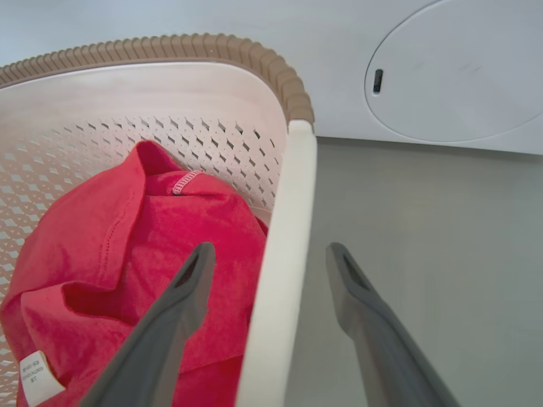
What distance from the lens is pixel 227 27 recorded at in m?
0.20

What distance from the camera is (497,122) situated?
9.09 inches

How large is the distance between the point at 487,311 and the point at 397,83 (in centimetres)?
21.6

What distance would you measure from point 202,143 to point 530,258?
31.4 cm

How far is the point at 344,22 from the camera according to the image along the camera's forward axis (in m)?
0.18

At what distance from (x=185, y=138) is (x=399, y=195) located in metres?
0.24

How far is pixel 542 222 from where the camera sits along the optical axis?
0.886 ft

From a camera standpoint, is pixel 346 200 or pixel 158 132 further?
pixel 346 200

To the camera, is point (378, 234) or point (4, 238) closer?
point (4, 238)

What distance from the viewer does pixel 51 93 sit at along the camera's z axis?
0.18m

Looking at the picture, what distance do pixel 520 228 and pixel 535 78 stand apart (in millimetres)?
153

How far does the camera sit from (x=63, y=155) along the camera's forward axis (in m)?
0.21

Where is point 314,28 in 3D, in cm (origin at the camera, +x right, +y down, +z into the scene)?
(2.8, -11.5, 19.2)

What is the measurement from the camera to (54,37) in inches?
9.39

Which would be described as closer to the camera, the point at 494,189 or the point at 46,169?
the point at 46,169

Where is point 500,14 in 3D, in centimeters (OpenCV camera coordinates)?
(13.0, -10.7, 16.1)

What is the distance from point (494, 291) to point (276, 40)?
0.29 m

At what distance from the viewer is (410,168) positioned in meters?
0.32

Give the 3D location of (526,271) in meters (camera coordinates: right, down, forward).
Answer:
(0.239, 0.063, 0.253)

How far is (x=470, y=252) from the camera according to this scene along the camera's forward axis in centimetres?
27.2

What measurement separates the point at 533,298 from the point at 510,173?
131 millimetres
